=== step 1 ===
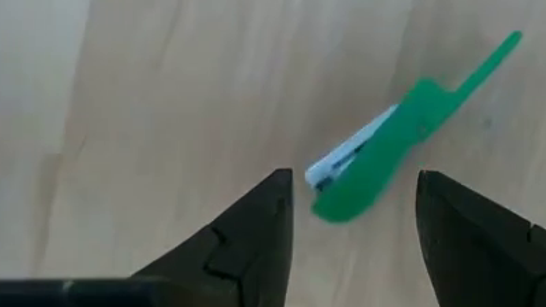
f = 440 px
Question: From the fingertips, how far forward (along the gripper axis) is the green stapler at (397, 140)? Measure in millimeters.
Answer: 19 mm

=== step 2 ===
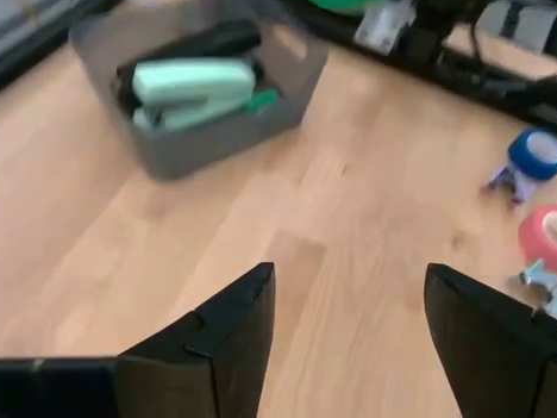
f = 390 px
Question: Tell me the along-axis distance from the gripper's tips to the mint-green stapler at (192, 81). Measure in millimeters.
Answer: 266 mm

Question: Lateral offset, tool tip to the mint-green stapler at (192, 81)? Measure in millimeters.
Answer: 118 mm to the left

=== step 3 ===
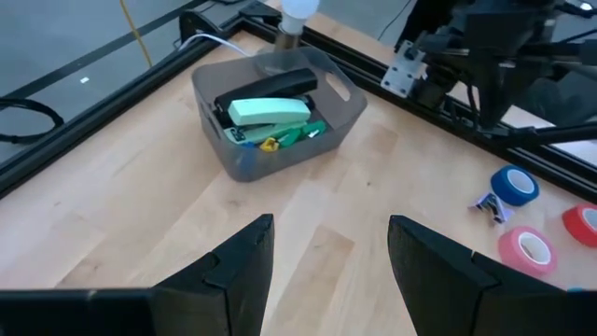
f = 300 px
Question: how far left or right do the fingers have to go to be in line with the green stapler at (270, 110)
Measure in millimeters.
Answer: 49 mm to the left

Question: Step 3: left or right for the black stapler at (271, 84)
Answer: Left

